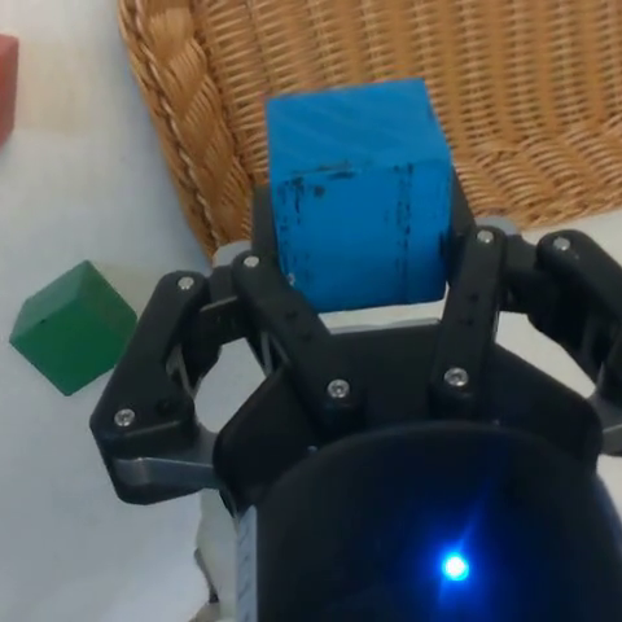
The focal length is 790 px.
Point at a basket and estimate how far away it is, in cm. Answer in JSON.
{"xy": [553, 103], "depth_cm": 43.7}
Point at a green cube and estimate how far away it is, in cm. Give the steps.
Location: (73, 327)
Endpoints: (34, 365), (115, 292)
Apparent span = √((115 − 34)² + (365 − 292)²) = 109 px
Physical span ≈ 6.5 cm
Distance from the camera = focal length × physical span / apparent span = 790 × 6.5 / 109 = 47.1 cm
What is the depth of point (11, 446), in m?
0.542
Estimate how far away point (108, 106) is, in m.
0.433
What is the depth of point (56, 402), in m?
0.526
